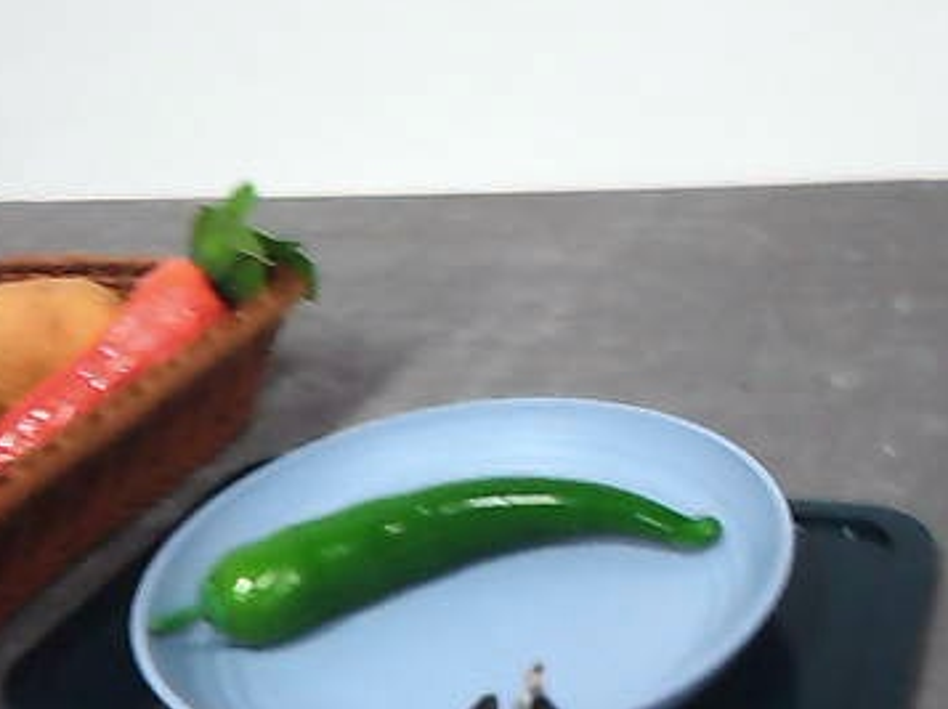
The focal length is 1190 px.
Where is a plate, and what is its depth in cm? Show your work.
Position in the image: (630, 625)
Endpoints: (134, 654), (790, 518)
Size in the image = sqrt((790 - 134)**2 + (654 - 518)**2) = 670 px
Real size ~ 19.0 cm
Distance = focal length * real size / size in the image = 1190 * 19.0 / 670 = 33.7 cm
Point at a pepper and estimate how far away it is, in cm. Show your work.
Position in the image: (282, 585)
Endpoints: (197, 600), (645, 498)
Size in the image = sqrt((645 - 197)**2 + (600 - 498)**2) = 459 px
Real size ~ 14.4 cm
Distance = focal length * real size / size in the image = 1190 * 14.4 / 459 = 37.3 cm
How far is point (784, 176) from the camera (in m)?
0.730
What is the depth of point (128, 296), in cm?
53.5
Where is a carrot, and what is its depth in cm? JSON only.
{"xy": [168, 306], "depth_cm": 48.5}
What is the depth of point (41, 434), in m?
0.462
